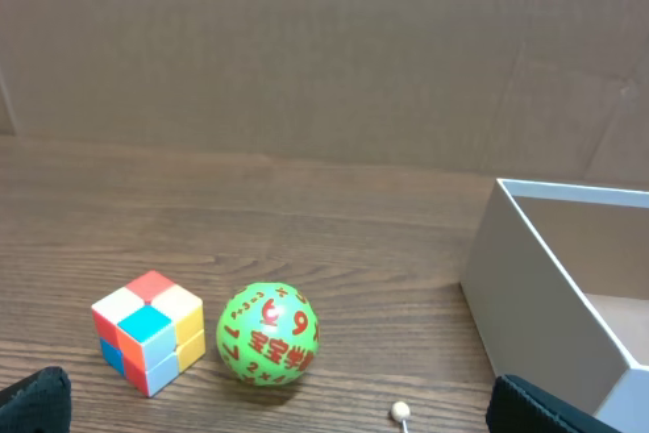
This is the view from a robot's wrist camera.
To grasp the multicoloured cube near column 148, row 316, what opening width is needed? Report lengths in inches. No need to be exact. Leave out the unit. 3
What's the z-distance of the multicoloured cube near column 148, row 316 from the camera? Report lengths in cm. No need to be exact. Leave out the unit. 26
